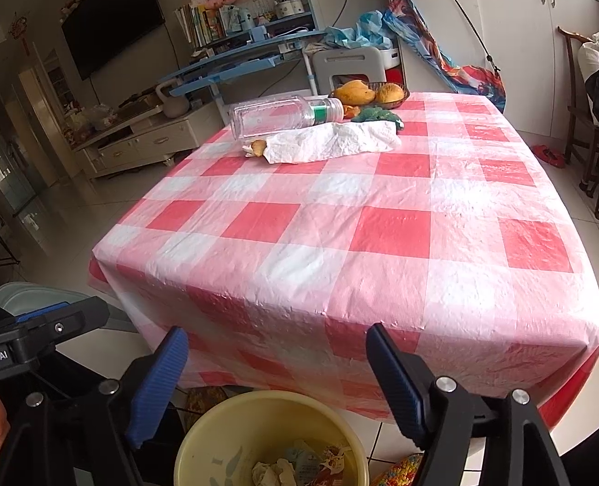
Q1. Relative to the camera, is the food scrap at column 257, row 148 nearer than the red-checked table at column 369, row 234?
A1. no

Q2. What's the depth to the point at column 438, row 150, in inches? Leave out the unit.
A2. 11.0

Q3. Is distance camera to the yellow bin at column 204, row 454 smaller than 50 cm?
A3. yes

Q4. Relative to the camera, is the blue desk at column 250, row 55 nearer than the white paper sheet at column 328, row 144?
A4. no

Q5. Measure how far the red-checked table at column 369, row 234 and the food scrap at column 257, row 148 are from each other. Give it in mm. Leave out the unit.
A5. 201

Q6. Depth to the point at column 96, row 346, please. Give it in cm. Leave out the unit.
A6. 38.0

